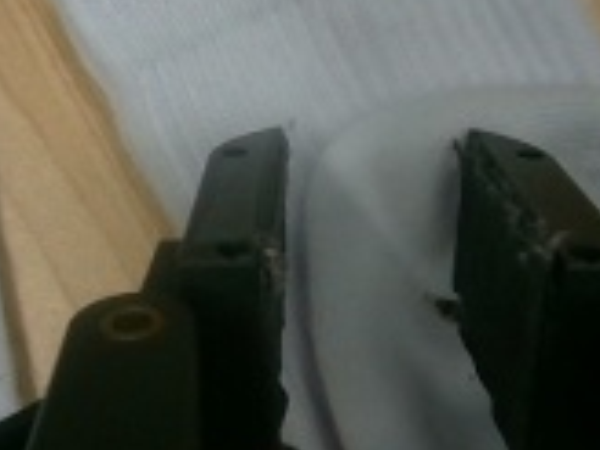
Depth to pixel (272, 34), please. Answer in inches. Roughly 4.2 in.
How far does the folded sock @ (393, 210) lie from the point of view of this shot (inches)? Roughly 4.0 in.
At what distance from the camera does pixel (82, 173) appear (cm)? Roughly 12.2 cm.
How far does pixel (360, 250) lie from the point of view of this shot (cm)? Roughly 10.1 cm.
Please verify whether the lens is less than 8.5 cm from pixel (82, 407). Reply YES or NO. YES.
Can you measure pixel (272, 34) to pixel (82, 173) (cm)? Roughly 3.8 cm.
